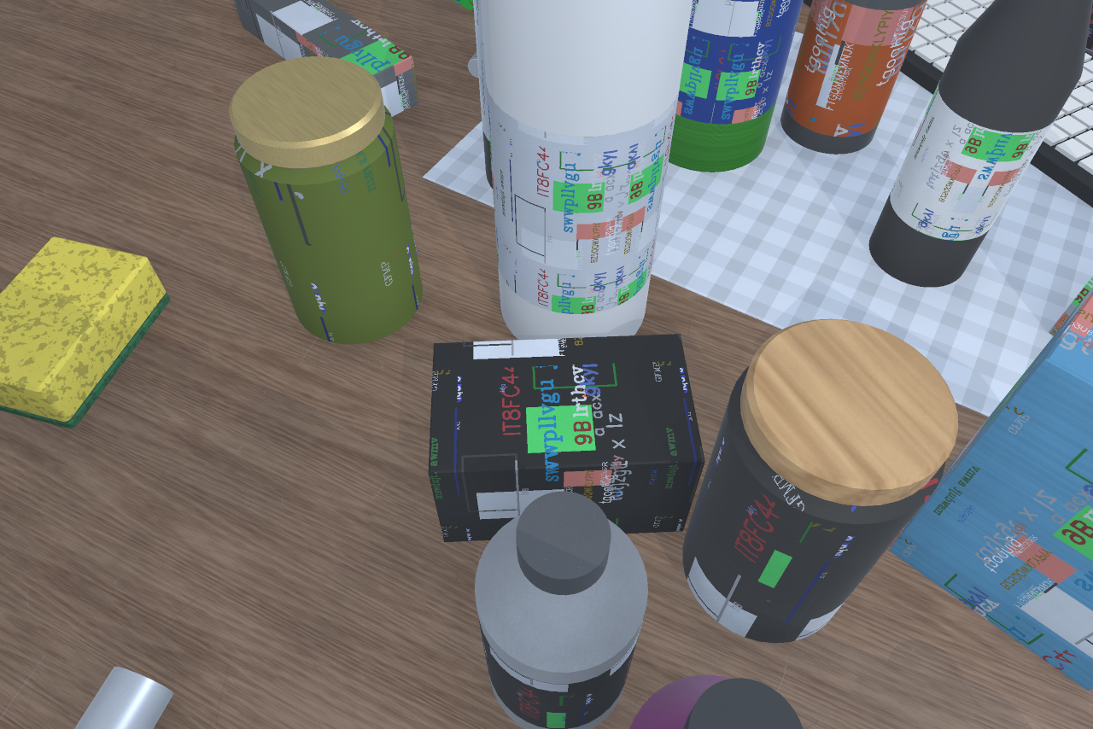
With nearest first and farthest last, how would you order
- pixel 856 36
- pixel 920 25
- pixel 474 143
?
pixel 856 36 < pixel 474 143 < pixel 920 25

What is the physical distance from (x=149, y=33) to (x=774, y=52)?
503mm

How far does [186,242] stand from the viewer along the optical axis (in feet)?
1.712

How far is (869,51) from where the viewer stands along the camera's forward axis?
1.678 feet

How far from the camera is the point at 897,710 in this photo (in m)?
0.351

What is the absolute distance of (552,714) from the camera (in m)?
0.314

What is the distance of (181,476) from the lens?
0.419 metres

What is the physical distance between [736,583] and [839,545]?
6.3cm

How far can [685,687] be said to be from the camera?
0.250 m

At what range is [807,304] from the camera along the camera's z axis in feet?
1.610

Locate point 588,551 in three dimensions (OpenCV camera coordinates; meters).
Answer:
(0.013, 0.058, 0.252)

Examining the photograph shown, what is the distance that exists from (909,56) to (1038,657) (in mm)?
455

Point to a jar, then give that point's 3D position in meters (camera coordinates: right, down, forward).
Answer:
[330, 195], at (-0.101, -0.079, 0.378)

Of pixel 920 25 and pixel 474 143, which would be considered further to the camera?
pixel 920 25

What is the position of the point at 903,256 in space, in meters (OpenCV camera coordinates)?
(0.216, -0.065, 0.489)

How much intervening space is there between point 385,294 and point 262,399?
90 mm

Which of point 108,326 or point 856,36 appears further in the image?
point 856,36

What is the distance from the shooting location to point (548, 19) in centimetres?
30.3
